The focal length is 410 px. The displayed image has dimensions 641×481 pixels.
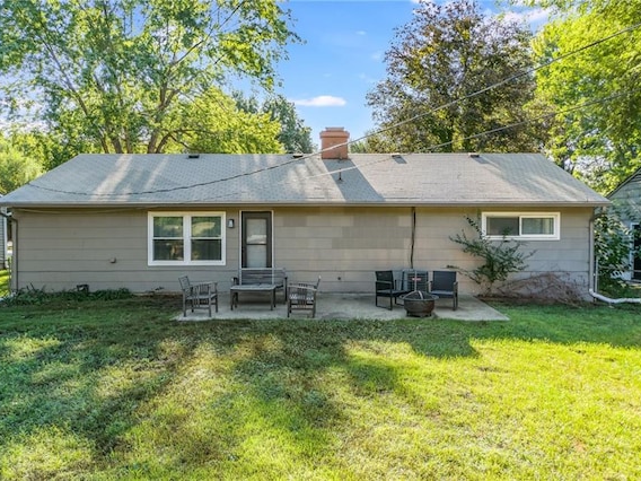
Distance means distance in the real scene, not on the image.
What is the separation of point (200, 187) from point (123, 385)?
6.25 meters

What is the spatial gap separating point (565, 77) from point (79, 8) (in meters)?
19.2

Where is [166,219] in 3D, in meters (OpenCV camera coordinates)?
(-3.52, -0.48, 9.43)

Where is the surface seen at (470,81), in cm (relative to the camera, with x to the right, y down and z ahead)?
(646, -684, 1742)

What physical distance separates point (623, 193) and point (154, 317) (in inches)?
586

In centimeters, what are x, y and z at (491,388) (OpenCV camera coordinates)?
(168, 146, 396)

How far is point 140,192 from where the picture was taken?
30.9 ft

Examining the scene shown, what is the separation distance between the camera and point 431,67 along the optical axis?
1807 cm

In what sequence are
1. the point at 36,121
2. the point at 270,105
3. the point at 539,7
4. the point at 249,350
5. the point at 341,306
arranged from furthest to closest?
the point at 270,105 → the point at 36,121 → the point at 539,7 → the point at 341,306 → the point at 249,350

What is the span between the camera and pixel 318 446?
9.92 ft

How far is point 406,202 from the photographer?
29.5 feet

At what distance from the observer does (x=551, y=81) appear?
1661 cm

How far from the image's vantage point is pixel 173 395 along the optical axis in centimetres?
395

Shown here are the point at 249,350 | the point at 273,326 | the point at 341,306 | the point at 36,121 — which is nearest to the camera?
the point at 249,350

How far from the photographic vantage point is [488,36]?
57.9ft

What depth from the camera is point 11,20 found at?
14.7 m

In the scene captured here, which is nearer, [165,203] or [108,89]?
[165,203]

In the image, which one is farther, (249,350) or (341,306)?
(341,306)

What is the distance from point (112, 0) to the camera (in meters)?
16.4

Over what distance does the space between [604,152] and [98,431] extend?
23.3 meters

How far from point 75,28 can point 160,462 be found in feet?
58.6

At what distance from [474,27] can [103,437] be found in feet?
65.5

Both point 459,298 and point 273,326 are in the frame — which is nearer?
point 273,326
